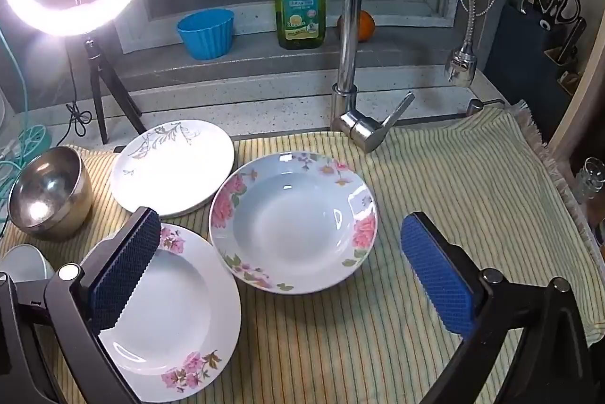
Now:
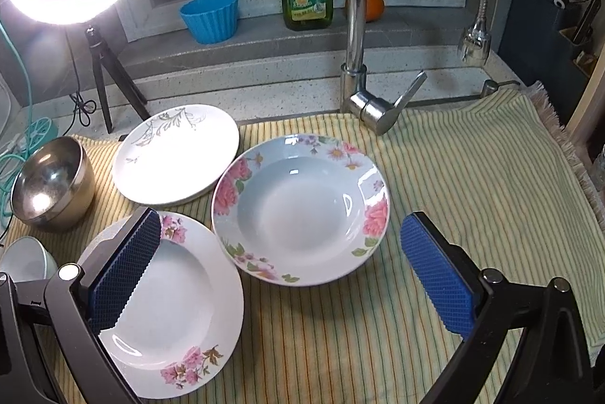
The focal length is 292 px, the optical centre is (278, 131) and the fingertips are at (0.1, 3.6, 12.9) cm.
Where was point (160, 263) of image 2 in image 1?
[158, 273]
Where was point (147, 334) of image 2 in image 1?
[146, 340]
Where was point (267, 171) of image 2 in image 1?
[262, 186]
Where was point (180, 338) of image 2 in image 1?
[179, 344]
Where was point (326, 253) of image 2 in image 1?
[318, 264]
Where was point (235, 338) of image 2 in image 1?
[233, 344]
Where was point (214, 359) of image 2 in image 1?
[214, 363]
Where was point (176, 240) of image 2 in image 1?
[174, 251]
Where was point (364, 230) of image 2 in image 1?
[353, 243]
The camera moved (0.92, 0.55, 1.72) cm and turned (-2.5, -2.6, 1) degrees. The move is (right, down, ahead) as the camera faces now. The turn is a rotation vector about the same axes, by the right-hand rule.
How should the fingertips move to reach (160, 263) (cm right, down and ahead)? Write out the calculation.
In image 1: (158, 273)
Lens distortion: too large to triangulate
Depth ≈ 27.0 cm
Right of the camera ≈ -12.6 cm
Down from the camera ≈ 14.1 cm
From the fingertips = (right, down, depth) − fingertips = (-12.6, 14.1, 27.0) − (0.1, 3.6, 12.9) = (-12.7, 10.5, 14.1) cm
If I closed now, would that point be between the fingertips? no
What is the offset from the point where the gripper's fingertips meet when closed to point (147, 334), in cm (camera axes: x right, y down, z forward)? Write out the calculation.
In image 1: (146, 340)
Lens distortion: large, but it mostly cancels out here
Without the rotation = (146, 340) rotated by (2.5, 2.6, -1) degrees = (169, 320)
Disparity in x = 169 − 147 = 22 px
Pixels from centre = 169 − 278 = -109 px
Depth = (focal length × move right − pixels from centre × move ahead) / disparity = (292 × 0.92 − (-109) × 1.72) / 22 = (268.64 − (-187.48)) / 22 = 456.12 / 22 = 20.7 cm
Right of the camera ≈ -12.5 cm
Down from the camera ≈ 19.4 cm
From the fingertips = (right, down, depth) − fingertips = (-12.5, 19.4, 20.7) − (0.1, 3.6, 12.9) = (-12.6, 15.8, 7.8) cm
If I closed now, would that point be between the fingertips? no
